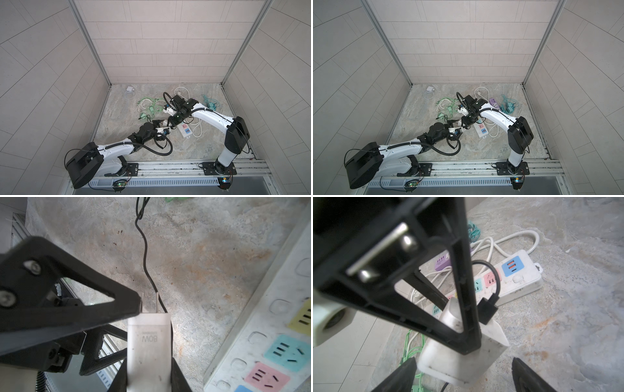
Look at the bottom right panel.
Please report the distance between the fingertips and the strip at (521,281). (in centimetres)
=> It's 15.8 centimeters.
